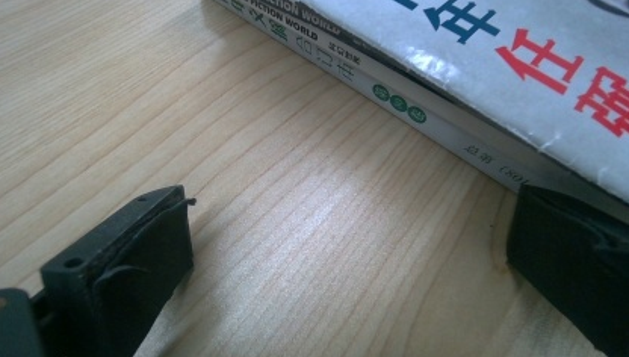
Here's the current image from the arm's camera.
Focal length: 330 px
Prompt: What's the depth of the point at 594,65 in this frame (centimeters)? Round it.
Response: About 8 cm.

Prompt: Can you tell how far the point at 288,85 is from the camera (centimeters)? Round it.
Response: About 12 cm.

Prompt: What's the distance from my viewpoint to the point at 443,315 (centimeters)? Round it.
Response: About 9 cm.

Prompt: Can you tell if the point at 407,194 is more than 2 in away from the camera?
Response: Yes.

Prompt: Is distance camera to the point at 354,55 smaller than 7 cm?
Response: No.

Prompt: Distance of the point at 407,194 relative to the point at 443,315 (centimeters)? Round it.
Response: About 4 cm.

